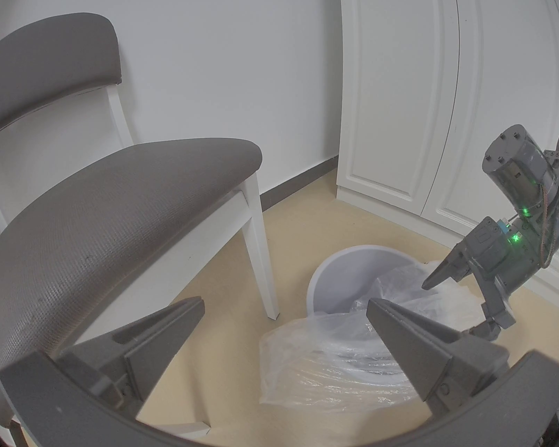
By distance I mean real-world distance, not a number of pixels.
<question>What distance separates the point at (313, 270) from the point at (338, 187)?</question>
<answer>0.454 metres</answer>
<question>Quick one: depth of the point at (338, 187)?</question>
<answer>0.835 metres</answer>
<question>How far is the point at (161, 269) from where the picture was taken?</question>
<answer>0.128 metres</answer>
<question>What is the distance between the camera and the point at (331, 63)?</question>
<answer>0.720 metres</answer>
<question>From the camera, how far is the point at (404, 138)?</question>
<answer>0.501 metres</answer>
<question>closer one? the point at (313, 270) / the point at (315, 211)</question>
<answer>the point at (313, 270)</answer>
